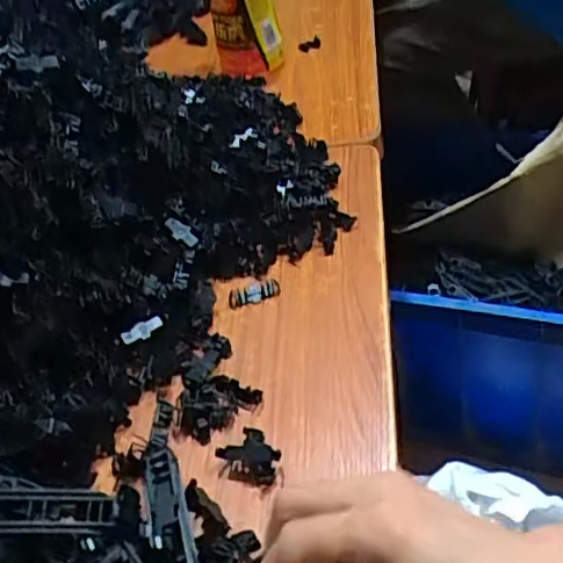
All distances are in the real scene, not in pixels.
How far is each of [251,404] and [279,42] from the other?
43.3 centimetres

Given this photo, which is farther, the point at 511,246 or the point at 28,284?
the point at 511,246

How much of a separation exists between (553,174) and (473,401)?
1.173 feet

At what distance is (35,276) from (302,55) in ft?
1.445

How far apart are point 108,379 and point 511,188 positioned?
788mm

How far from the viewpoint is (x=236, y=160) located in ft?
1.746

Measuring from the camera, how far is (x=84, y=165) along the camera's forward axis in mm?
447

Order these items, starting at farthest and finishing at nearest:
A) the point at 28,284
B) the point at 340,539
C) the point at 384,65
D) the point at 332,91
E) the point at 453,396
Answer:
1. the point at 384,65
2. the point at 453,396
3. the point at 332,91
4. the point at 28,284
5. the point at 340,539

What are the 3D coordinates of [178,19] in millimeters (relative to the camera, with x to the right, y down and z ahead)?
(-125, -318, 839)

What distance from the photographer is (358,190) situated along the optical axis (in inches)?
20.95

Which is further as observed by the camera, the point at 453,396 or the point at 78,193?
the point at 453,396

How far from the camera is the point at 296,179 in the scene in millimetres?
534

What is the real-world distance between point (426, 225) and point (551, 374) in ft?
1.082

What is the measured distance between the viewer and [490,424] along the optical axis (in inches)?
39.35

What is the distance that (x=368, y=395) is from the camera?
0.397 m

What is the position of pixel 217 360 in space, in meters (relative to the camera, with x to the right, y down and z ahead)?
(-0.039, 0.048, 0.434)

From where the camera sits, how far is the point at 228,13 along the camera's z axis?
0.678 m

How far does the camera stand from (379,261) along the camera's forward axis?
476mm

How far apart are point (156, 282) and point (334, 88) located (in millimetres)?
302

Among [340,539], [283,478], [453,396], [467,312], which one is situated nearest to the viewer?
[340,539]

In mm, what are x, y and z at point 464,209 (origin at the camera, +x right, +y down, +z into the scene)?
(285, -112, 1089)

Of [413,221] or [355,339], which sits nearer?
[355,339]

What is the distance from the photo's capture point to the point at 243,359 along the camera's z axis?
0.436 m
